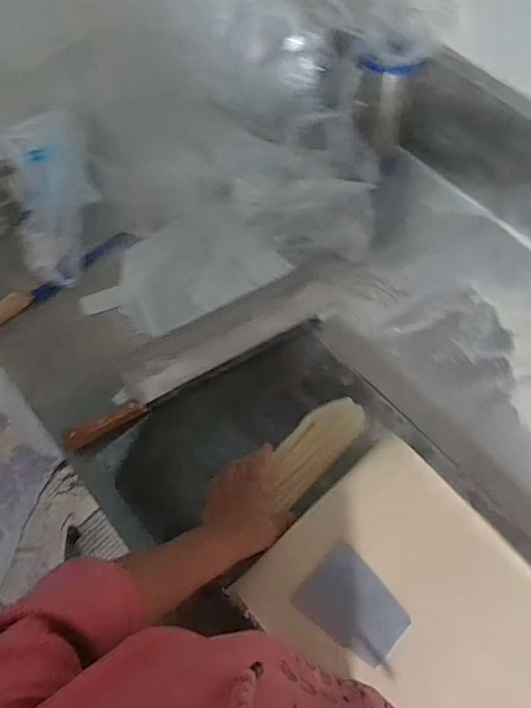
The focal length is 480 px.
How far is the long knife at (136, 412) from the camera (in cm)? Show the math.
Edge pixels: (63, 443), (316, 324)
True size across the line of sight ≈ 40.6 cm
Size in the image = √((316 − 63)² + (443 − 324)²) = 280 px
Distance from the camera = focal length × true size ÷ size in the image = 480 × 40.6 ÷ 280 = 69.6 cm
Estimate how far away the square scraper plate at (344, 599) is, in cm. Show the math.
Edge pixels: (297, 589), (393, 673)
True size across the line of sight ≈ 13.4 cm
Size in the image = √((393 − 297)² + (673 − 589)²) = 128 px
Distance from the camera = focal length × true size ÷ size in the image = 480 × 13.4 ÷ 128 = 50.2 cm
